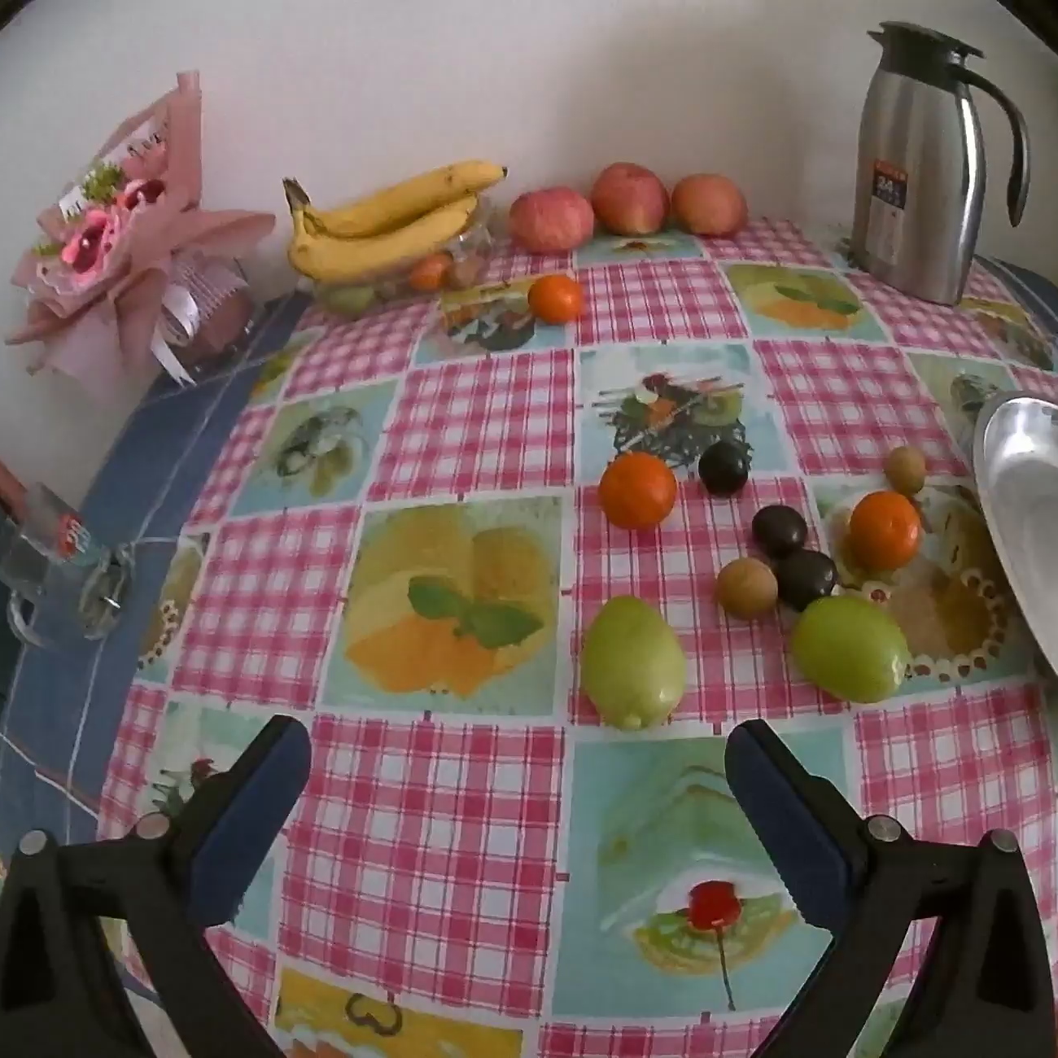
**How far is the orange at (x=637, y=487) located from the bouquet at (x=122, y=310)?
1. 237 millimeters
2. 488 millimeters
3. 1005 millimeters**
2.

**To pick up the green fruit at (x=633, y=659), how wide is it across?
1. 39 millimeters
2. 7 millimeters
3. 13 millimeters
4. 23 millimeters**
1.

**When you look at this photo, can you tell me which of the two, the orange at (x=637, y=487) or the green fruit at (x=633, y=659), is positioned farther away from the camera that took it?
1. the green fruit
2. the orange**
2.

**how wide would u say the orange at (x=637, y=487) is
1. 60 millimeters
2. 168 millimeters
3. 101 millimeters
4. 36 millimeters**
4.

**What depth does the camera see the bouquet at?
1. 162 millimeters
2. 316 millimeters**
2.

